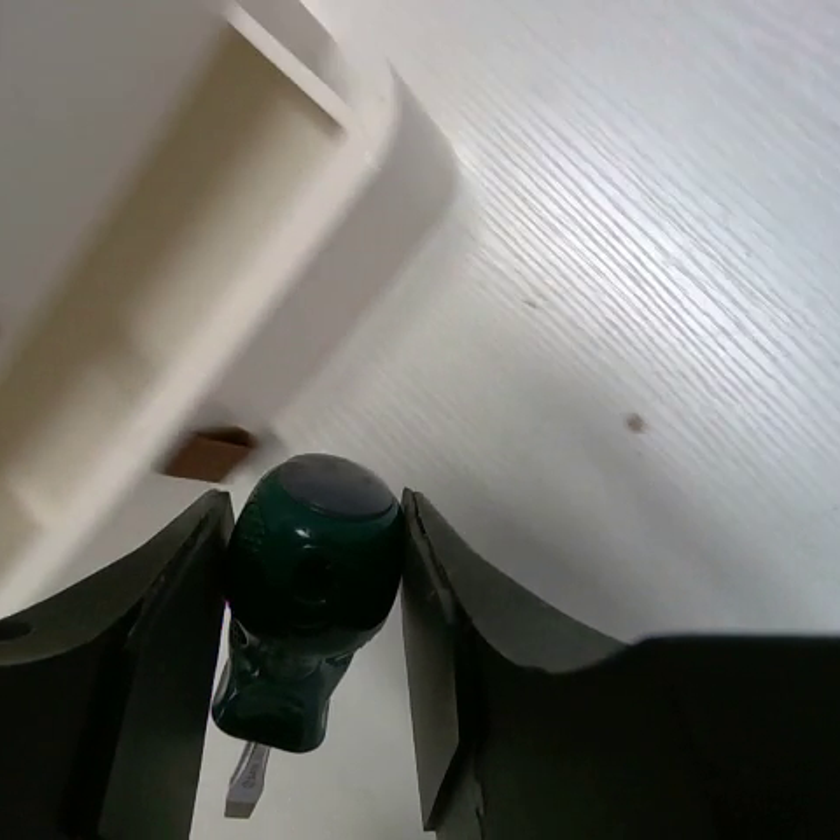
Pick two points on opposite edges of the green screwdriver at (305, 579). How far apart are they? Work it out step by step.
Real size ≈ 5.7 cm
Endpoints: (228, 734), (362, 468)
Apparent size = √((362 - 228)² + (734 - 468)²) = 298 px
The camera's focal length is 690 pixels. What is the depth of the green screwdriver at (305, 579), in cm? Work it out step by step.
Depth = focal length · real size / apparent size = 690 · 5.7 / 298 = 13.2 cm
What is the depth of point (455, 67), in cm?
25.4
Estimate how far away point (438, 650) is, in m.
0.08
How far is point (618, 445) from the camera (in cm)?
24.4
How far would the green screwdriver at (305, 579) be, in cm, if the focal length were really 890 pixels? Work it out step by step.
Depth = focal length · real size / apparent size = 890 · 5.7 / 298 = 17.0 cm
